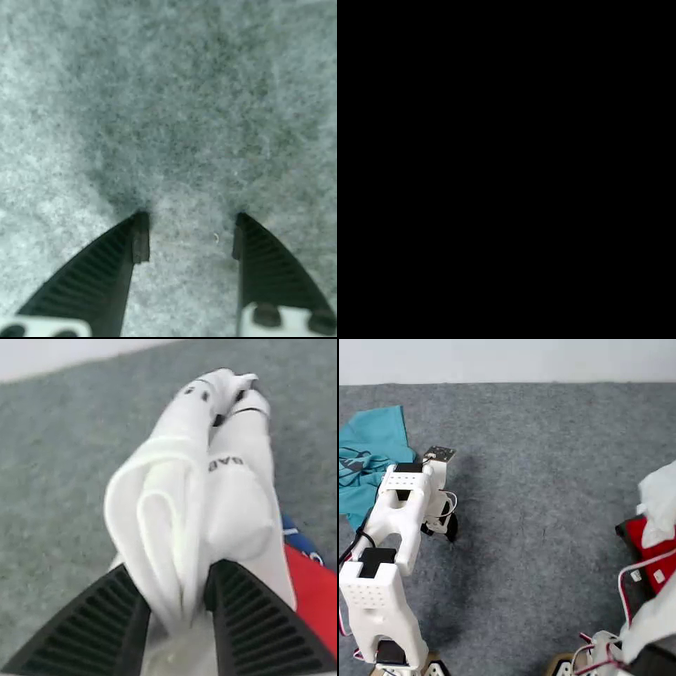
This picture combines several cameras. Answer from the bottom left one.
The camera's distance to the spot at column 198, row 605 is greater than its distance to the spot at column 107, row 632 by 0.03 m.
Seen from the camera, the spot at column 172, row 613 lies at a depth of 0.12 m.
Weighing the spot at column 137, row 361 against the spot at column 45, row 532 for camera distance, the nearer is the spot at column 45, row 532.
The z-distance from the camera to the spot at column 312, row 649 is 0.09 m.
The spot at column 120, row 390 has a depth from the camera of 0.47 m.
